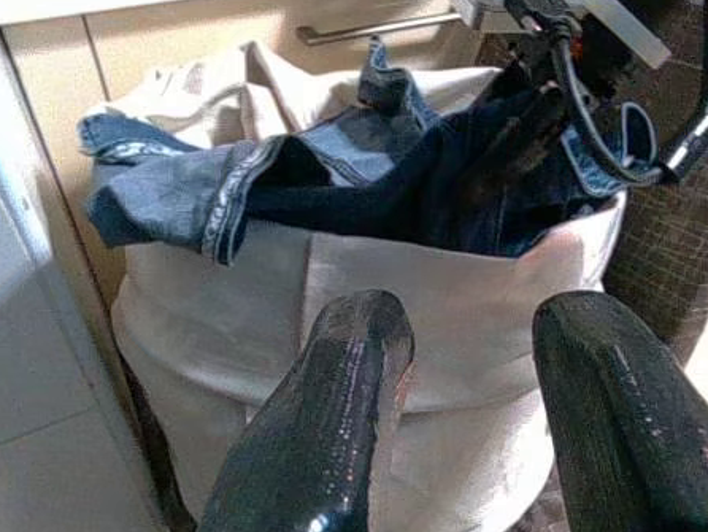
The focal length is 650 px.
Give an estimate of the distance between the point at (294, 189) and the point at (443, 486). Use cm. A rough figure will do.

26 centimeters

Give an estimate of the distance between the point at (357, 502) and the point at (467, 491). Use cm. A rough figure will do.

45 centimeters

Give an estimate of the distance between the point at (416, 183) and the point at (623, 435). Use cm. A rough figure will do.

27 centimeters

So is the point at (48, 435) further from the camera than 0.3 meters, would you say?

yes

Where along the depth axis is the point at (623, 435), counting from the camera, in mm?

64 millimeters

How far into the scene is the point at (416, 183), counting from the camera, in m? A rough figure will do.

0.33 meters

